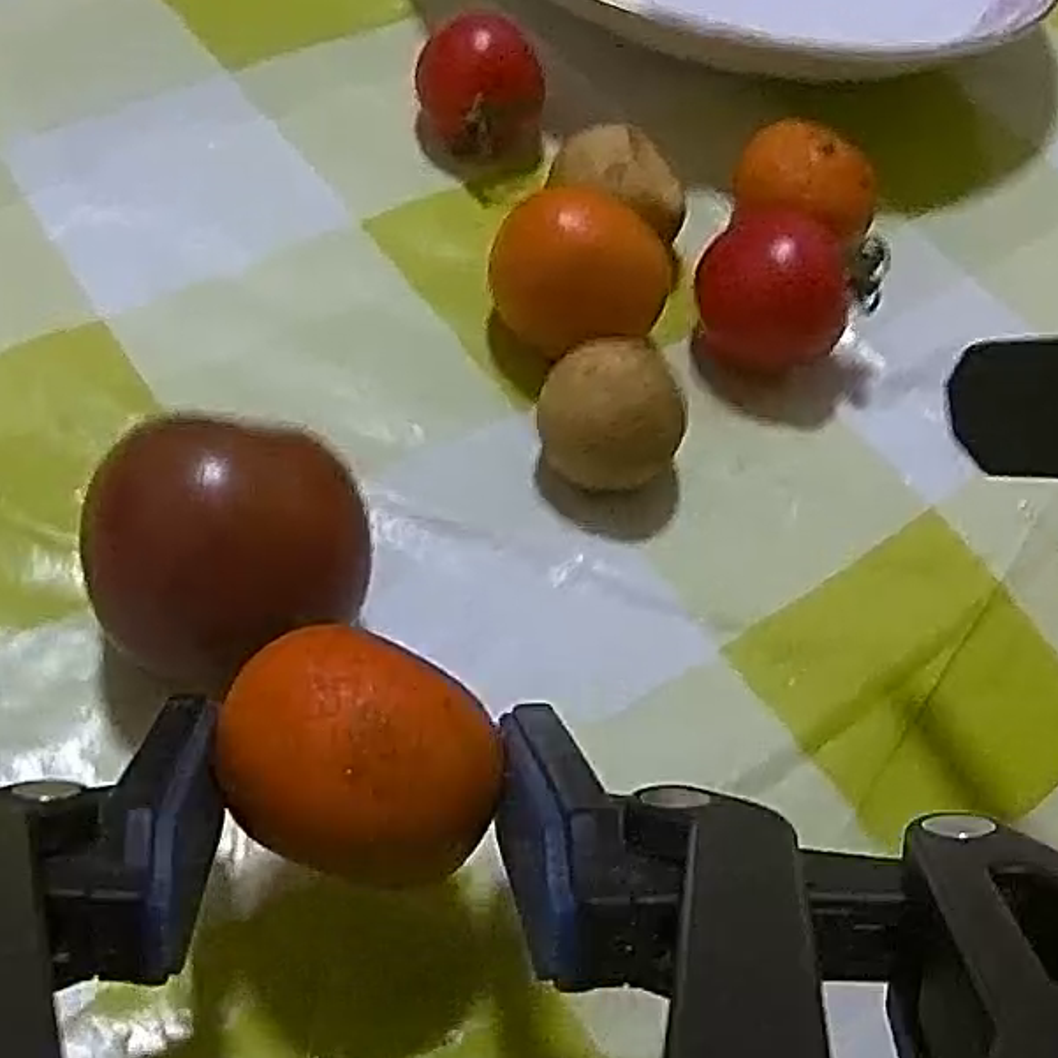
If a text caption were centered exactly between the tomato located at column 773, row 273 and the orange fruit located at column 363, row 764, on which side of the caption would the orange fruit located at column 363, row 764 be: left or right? Left
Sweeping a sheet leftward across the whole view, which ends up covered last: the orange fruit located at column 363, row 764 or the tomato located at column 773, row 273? The orange fruit
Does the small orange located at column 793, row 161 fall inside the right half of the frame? Yes
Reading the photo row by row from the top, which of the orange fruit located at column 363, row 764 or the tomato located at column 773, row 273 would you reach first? The tomato
